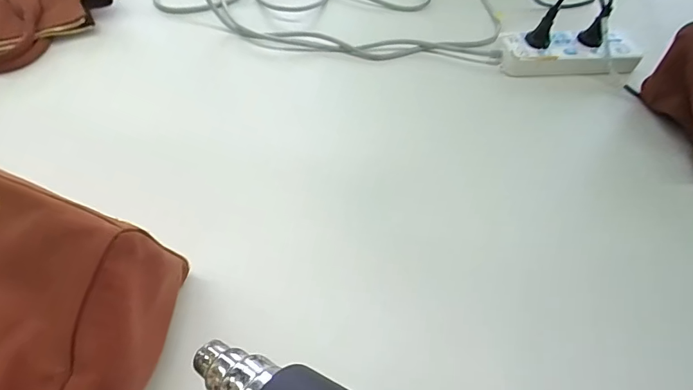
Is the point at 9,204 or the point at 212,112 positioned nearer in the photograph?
the point at 9,204

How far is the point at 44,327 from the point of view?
0.863ft

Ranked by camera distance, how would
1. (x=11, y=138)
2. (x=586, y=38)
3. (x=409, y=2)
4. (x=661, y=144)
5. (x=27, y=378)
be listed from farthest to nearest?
(x=409, y=2), (x=586, y=38), (x=661, y=144), (x=11, y=138), (x=27, y=378)

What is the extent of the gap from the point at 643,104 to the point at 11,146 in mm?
755

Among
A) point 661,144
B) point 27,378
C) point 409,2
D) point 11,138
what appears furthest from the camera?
point 409,2

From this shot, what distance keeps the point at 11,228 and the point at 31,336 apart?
7.5 centimetres

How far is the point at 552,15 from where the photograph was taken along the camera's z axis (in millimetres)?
553

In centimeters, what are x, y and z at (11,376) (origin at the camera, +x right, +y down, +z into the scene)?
(-20.9, 11.4, 26.0)

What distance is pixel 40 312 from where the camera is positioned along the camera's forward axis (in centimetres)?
26.4

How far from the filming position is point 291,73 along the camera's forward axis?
1.878ft

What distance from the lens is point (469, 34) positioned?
624mm

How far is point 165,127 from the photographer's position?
52.5cm

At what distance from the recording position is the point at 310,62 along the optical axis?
0.573 m

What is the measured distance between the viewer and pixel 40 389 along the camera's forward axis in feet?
0.851

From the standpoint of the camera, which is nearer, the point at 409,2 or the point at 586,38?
the point at 586,38

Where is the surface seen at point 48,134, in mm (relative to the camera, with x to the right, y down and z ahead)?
(-331, -67, 462)

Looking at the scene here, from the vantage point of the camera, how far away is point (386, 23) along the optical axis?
0.646 meters

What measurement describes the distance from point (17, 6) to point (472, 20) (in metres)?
0.630

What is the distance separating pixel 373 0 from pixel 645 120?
1.396 ft

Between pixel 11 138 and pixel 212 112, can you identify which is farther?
pixel 212 112

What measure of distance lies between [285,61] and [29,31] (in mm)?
314

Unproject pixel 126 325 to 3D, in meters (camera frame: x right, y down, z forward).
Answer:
(-0.141, 0.084, 0.267)

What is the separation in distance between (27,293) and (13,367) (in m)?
0.046
